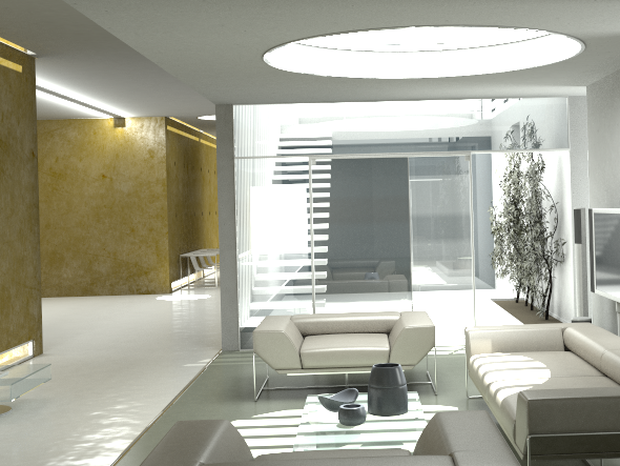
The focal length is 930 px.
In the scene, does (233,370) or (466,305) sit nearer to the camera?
(233,370)

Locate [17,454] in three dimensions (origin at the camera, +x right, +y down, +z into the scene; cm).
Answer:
(-189, 144, 629)

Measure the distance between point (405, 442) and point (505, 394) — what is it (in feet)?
2.18

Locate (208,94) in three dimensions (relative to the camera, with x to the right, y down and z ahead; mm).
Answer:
(-1004, -1382, 9345)

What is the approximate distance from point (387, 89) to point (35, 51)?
386 cm

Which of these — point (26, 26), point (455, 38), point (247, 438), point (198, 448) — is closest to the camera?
point (198, 448)

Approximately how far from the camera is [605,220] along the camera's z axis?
7855 millimetres

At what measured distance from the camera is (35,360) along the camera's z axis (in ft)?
33.7

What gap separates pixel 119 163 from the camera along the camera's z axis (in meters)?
17.6

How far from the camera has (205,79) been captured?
27.1 feet

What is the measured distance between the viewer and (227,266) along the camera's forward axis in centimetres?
1036

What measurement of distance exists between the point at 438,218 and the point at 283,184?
175 cm

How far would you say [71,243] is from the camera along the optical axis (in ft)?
58.1

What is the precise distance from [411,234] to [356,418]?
4.66m

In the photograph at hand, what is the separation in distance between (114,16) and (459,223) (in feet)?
18.2

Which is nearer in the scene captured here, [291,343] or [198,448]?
[198,448]

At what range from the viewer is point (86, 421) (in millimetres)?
7187

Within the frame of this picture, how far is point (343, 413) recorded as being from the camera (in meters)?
5.77

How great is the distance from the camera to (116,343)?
37.1 ft

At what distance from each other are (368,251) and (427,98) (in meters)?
1.80

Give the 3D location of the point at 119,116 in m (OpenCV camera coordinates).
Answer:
(-3.48, -2.15, 17.38)

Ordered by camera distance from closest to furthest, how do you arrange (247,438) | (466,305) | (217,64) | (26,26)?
1. (247,438)
2. (217,64)
3. (26,26)
4. (466,305)

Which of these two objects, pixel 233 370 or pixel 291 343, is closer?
pixel 291 343
